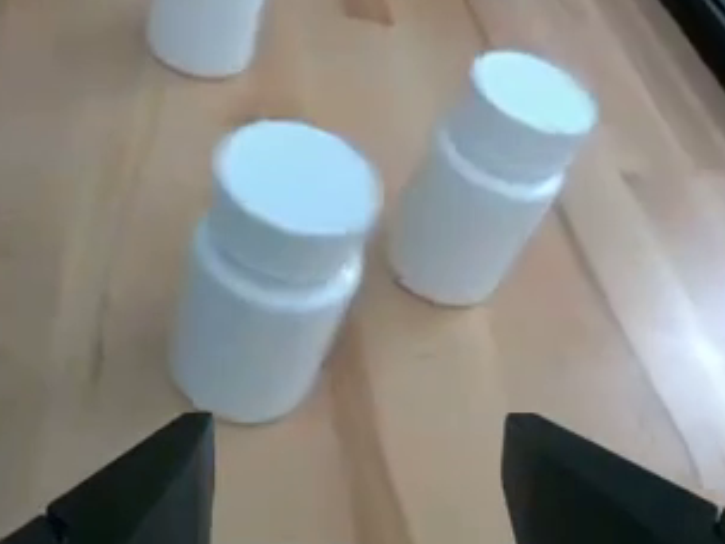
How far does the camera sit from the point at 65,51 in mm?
281

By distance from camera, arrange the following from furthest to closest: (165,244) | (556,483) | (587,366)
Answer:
1. (587,366)
2. (165,244)
3. (556,483)

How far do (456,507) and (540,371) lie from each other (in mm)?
61

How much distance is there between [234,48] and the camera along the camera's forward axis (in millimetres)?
293

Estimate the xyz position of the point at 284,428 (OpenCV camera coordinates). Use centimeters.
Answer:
(-2.1, 4.1, 20.3)

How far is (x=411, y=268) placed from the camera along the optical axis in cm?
24.9

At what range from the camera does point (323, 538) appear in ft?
0.61

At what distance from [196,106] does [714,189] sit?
22.5 cm

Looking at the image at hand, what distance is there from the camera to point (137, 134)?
263 mm

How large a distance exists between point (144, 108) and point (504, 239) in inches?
5.26

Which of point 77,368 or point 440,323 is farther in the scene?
point 440,323

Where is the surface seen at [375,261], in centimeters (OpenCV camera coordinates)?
(0.4, -0.3, 25.7)

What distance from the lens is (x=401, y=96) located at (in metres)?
0.33

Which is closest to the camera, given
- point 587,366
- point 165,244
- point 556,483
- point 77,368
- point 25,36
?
point 556,483

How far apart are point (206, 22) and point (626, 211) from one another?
0.18m

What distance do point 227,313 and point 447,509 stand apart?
0.08m

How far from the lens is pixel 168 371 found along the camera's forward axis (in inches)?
8.02

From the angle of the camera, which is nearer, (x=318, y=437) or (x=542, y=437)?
(x=542, y=437)

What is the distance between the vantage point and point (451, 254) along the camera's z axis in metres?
0.24

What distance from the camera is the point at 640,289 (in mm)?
290

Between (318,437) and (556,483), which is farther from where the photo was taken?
(318,437)

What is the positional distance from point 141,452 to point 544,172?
0.16 metres

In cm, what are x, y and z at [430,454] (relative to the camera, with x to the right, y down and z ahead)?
(1.8, 5.0, 21.2)
